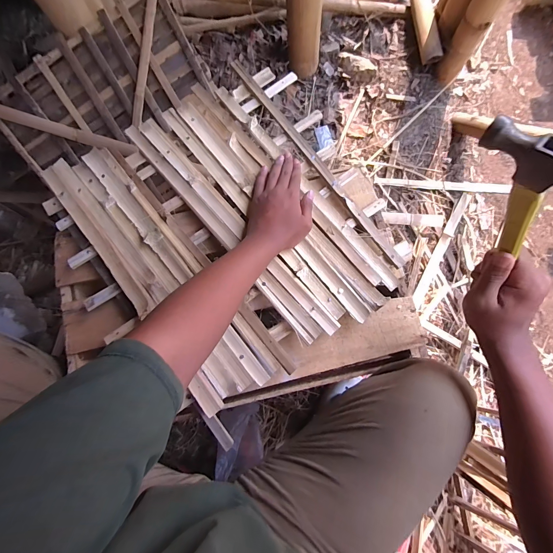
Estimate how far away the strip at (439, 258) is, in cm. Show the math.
Opposite edges: (466, 193), (415, 306)
Real span ≈ 37.2 cm
Apparent span = √((466 - 415)² + (306 - 193)²) = 124 px
Focal length ≈ 290 px
Distance = focal length × real span / apparent span = 290 × 37.2 / 124 = 87.0 cm
